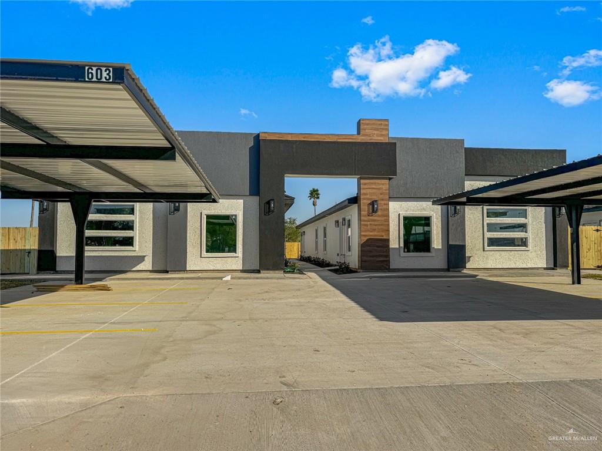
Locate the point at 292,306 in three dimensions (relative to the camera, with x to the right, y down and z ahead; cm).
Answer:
(-21, 195, 1030)

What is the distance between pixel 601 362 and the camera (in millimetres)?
5512

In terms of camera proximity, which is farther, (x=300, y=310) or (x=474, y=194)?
(x=474, y=194)

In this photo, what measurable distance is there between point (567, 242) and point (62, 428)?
2406 centimetres

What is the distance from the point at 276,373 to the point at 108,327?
160 inches

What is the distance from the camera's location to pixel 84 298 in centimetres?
1191

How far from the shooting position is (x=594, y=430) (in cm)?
363

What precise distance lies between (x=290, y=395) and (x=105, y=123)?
6121mm

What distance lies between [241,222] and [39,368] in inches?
568

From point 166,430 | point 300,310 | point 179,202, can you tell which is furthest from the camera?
point 179,202

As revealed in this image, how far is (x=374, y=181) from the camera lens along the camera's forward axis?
20.0 m

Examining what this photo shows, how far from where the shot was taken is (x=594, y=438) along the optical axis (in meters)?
3.49

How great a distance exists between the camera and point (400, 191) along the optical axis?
2044cm

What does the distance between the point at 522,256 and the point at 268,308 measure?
16.4 metres

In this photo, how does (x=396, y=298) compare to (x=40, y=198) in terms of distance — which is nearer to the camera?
(x=396, y=298)

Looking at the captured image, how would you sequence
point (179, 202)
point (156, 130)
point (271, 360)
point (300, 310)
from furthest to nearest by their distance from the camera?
point (179, 202)
point (300, 310)
point (156, 130)
point (271, 360)

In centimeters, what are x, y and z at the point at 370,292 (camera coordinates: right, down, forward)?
(210, 201, 1289)

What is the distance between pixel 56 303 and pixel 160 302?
2640 mm

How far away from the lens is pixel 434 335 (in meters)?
7.12

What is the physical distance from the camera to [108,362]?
5.59 metres

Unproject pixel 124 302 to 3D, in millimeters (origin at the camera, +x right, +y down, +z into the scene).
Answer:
(-4441, 1950, 10773)

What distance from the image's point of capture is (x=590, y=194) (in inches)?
543

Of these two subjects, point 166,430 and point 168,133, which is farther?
point 168,133
